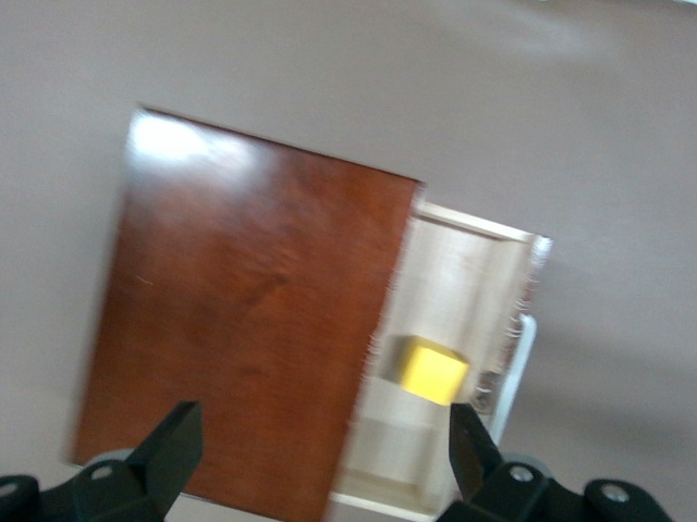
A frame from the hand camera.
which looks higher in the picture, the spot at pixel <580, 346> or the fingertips the spot at pixel <580, 346>
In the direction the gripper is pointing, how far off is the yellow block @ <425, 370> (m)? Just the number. 0.272
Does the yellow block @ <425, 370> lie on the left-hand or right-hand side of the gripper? right
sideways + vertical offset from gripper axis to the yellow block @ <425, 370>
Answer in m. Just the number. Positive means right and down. 0.086, 0.071
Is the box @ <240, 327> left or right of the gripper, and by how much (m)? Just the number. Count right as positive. -0.092
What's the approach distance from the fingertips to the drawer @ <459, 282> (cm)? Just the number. 29.9
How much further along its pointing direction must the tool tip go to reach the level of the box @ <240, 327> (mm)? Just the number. 219
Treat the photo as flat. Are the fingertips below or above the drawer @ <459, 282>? below
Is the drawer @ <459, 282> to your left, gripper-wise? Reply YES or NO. NO
